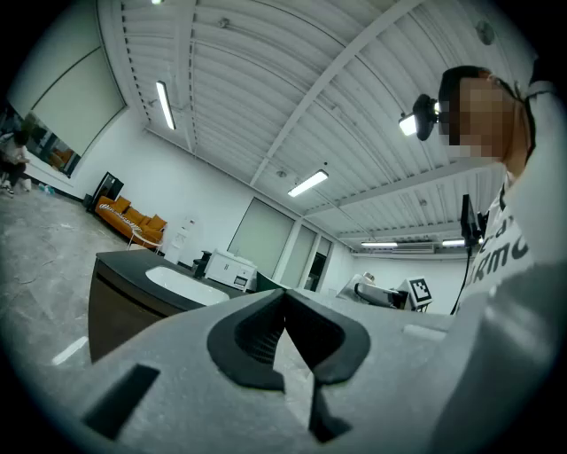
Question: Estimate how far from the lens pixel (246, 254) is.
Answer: roughly 12.2 ft

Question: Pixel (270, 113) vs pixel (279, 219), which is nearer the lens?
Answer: pixel (270, 113)

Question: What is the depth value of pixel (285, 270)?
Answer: roughly 14.0 ft

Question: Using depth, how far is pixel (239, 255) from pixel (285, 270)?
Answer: roughly 5.2 ft

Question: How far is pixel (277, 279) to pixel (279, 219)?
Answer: roughly 6.3 ft

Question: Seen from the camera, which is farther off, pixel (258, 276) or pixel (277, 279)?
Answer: pixel (277, 279)

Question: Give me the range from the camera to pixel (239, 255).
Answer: roughly 11.9 ft

